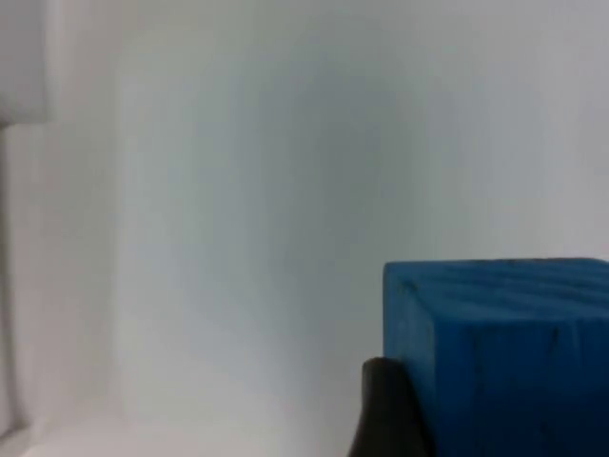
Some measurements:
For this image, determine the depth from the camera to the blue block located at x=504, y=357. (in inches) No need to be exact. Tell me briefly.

Roughly 3 inches from the viewpoint.

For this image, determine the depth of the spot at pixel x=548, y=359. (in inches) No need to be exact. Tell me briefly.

Roughly 3 inches from the viewpoint.

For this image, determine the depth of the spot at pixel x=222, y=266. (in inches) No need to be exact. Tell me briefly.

Roughly 12 inches from the viewpoint.

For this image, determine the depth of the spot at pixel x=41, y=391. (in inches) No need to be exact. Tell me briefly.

Roughly 12 inches from the viewpoint.

